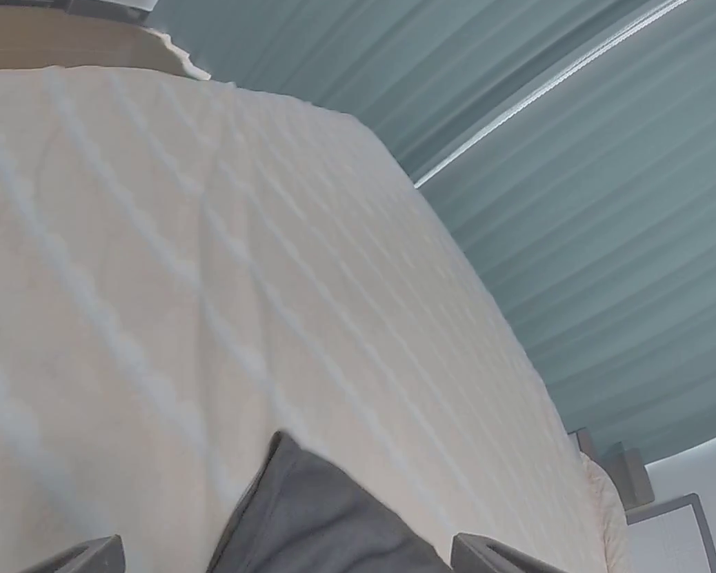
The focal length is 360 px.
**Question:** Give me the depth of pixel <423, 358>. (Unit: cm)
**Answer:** 49.2 centimetres

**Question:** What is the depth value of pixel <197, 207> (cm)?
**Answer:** 30.1 centimetres

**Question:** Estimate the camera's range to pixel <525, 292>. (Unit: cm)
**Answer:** 148.3 centimetres

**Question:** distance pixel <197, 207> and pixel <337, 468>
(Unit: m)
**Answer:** 0.250 metres

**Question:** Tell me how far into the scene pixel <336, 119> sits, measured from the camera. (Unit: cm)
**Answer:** 92.6 centimetres

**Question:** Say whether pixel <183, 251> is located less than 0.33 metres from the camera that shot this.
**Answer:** yep

